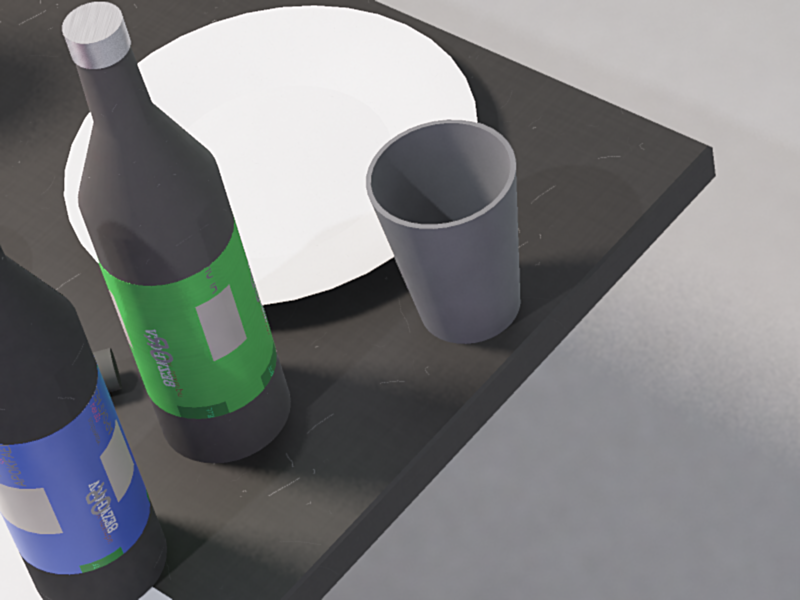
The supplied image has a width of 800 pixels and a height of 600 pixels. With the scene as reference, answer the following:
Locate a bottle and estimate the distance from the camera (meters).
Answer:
[172, 257], 1.357 meters

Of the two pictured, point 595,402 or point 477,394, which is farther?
point 595,402

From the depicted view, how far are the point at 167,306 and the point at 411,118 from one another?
0.30 m

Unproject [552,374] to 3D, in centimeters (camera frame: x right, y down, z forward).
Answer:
(15.2, 7.4, 261.9)

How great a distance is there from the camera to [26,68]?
1735 millimetres

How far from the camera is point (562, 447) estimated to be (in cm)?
255.5

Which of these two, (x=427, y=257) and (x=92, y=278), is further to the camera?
(x=92, y=278)

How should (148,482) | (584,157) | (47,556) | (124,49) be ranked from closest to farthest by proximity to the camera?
(124,49) → (47,556) → (148,482) → (584,157)

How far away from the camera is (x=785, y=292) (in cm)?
263.9

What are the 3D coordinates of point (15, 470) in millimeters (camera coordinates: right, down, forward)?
(-194, 86, 1328)

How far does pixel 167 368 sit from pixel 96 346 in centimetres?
14.5

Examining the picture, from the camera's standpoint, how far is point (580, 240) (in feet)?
5.08

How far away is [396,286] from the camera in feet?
5.08

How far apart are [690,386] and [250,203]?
1.05 metres

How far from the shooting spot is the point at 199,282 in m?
1.38

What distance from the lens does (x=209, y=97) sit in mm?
1676

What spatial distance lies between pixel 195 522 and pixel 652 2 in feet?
5.33

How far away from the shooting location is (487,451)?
2.57 metres
